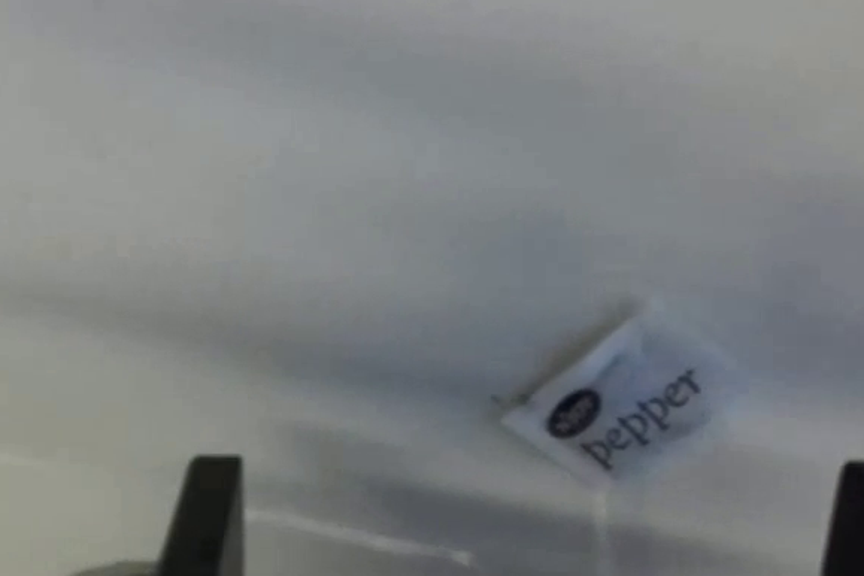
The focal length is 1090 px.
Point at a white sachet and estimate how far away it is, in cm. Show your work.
Location: (633, 397)
Endpoints: (552, 461), (697, 338)
Span in the image = sqrt((697 - 552)^2 + (461 - 338)^2) = 190 px
Physical span: about 3.6 cm
Distance = focal length * physical span / span in the image = 1090 * 3.6 / 190 = 20.7 cm
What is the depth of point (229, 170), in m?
0.178
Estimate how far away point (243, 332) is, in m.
0.198
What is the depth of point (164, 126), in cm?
17.5
